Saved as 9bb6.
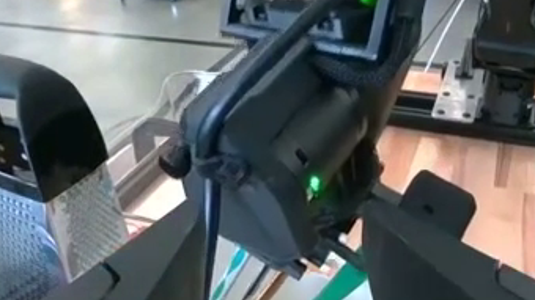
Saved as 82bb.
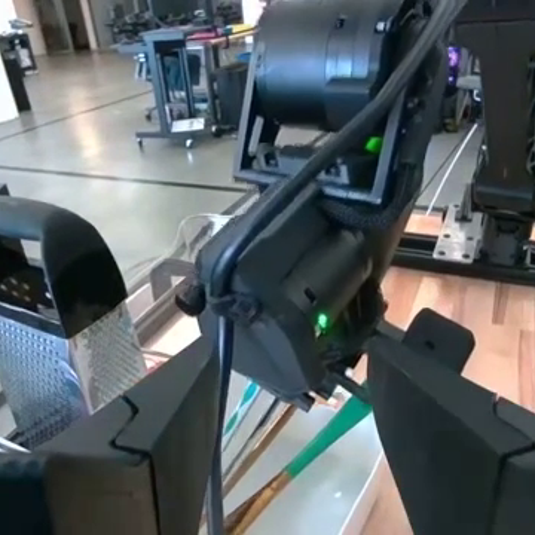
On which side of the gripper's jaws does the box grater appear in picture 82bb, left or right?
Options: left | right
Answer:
left
